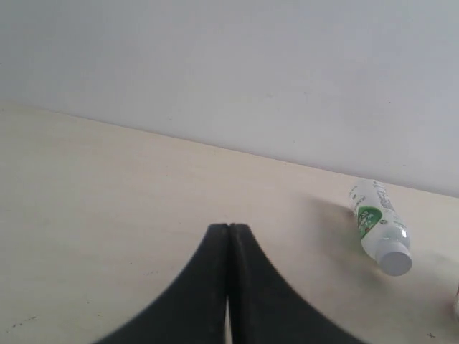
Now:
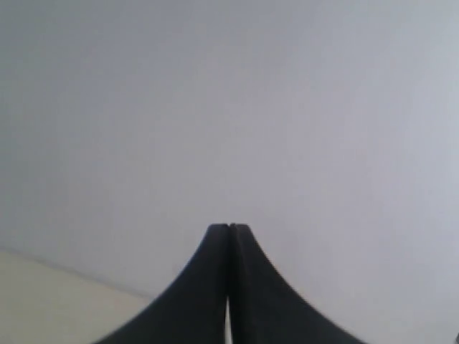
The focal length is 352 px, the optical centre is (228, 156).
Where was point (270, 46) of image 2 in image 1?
out of view
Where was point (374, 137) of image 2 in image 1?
out of view
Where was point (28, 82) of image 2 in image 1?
out of view
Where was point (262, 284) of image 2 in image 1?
on the gripper
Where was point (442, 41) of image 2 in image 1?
out of view
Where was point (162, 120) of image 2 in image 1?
out of view
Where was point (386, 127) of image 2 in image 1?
out of view
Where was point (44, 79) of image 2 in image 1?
out of view
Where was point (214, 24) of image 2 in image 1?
out of view
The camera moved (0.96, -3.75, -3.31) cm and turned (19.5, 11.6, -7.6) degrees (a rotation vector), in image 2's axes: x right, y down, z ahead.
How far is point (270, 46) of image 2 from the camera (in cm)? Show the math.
In image 1: out of view, so can't triangulate
Estimated depth: about 48.2 cm
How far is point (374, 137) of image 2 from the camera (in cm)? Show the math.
In image 1: out of view, so can't triangulate
Estimated depth: about 49.0 cm
